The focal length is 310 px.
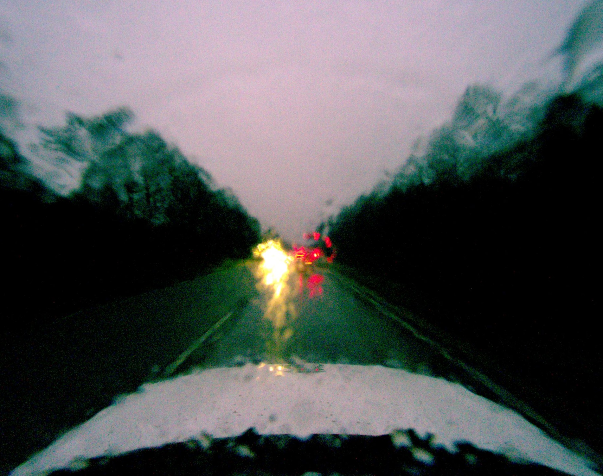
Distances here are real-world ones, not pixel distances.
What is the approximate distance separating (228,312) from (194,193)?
90.6 feet

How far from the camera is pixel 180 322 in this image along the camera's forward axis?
6448 millimetres

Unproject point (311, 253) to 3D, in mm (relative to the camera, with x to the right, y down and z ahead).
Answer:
(781, 1152, 23042)

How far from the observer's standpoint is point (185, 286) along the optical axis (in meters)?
12.5

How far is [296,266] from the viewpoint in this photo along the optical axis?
22884 millimetres

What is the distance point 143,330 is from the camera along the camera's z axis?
5838mm

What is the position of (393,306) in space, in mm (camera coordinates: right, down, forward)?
(2484, 1843, 8354)

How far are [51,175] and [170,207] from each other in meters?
8.90

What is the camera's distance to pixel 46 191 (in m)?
13.7

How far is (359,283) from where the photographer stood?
13375 millimetres

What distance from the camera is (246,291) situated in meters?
11.2

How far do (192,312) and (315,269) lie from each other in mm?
15836

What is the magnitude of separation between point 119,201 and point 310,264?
42.7 ft

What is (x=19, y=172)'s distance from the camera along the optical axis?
535 inches

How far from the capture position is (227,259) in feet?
127

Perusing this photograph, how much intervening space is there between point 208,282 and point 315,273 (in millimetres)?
10076

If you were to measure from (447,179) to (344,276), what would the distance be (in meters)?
11.1

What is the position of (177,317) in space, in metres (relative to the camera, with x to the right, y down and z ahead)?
(-2.84, 1.80, 6.93)
